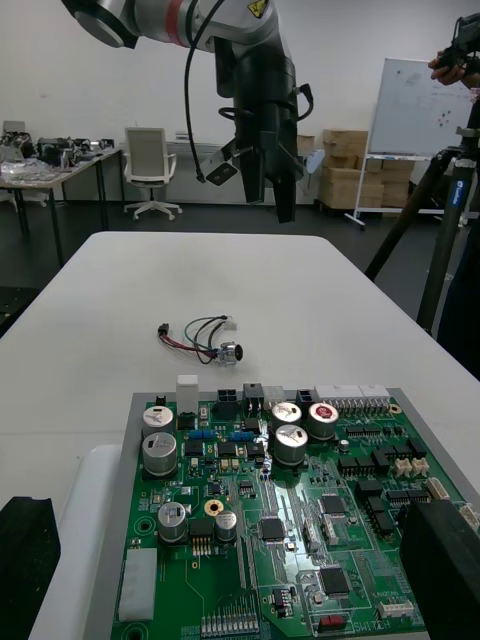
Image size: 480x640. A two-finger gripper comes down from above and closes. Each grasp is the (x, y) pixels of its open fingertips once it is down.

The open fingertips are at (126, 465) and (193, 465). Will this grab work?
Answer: Yes

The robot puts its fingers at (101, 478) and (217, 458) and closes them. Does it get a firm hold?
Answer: Yes

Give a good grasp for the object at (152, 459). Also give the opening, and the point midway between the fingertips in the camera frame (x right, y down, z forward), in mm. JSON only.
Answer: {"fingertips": [[122, 465], [196, 457]], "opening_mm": 39, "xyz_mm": [-39, 75, 209]}

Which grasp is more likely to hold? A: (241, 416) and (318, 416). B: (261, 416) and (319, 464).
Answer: B

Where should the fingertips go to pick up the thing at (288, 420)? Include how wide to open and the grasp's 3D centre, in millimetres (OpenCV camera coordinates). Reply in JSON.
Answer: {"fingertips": [[271, 399], [301, 492]], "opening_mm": 72, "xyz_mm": [29, 69, 228]}

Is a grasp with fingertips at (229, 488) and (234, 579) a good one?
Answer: Yes

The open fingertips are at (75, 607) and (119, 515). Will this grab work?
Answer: No

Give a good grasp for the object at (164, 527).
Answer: [[196, 565], [197, 497]]

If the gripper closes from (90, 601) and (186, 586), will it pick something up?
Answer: Yes

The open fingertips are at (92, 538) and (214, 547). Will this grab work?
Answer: No

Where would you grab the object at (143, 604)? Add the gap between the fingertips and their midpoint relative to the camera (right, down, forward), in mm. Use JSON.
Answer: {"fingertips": [[95, 587], [183, 587]], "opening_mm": 34, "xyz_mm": [-38, 106, 155]}

